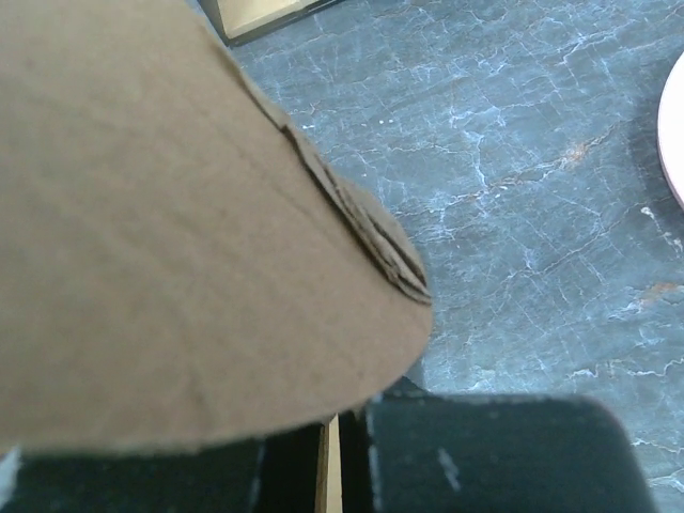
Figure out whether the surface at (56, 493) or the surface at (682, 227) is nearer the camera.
the surface at (56, 493)
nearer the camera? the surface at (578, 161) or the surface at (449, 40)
The surface at (578, 161) is closer.
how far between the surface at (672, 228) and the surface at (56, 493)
Straight line: 0.315 m.
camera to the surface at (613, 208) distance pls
Around 0.261 m.
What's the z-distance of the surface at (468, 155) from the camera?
0.292 m.
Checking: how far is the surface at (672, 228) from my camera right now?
0.251 m or so.
